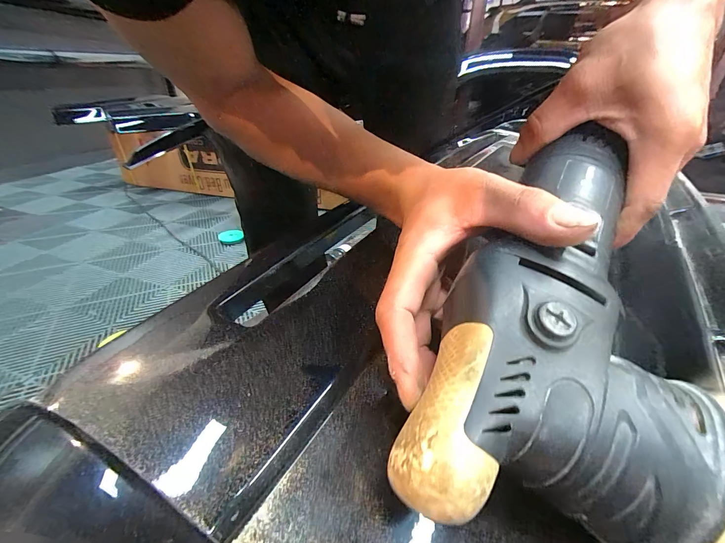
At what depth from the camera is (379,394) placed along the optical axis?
7.77 inches

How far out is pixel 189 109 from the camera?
159.6 cm

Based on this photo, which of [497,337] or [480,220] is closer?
[497,337]

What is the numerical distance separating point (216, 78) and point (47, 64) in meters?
1.85

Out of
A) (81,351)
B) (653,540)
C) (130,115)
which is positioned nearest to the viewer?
(653,540)

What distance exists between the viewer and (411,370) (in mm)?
157

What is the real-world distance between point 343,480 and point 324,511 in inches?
0.60

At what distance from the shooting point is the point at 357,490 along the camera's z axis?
163 mm

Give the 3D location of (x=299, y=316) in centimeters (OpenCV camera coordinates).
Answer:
(-4.3, 3.1, 22.3)

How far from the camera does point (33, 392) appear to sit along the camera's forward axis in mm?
725

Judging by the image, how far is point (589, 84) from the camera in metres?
0.20

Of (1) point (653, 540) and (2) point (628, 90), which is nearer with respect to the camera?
(1) point (653, 540)

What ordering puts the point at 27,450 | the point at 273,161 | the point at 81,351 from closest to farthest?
the point at 27,450 < the point at 273,161 < the point at 81,351

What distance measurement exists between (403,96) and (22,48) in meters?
1.80

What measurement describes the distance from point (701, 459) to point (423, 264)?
12.7 cm

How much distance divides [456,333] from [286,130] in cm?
23.7

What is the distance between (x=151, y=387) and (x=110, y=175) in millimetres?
2136

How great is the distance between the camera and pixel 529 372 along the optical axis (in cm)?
13.0

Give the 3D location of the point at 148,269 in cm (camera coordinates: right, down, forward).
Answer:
(-70.5, -0.6, 108.7)

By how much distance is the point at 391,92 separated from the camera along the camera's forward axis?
45.6 cm

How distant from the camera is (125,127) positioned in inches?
51.55

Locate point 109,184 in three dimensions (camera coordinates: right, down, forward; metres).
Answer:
(-1.299, -0.445, 1.694)

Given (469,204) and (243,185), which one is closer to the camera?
(469,204)
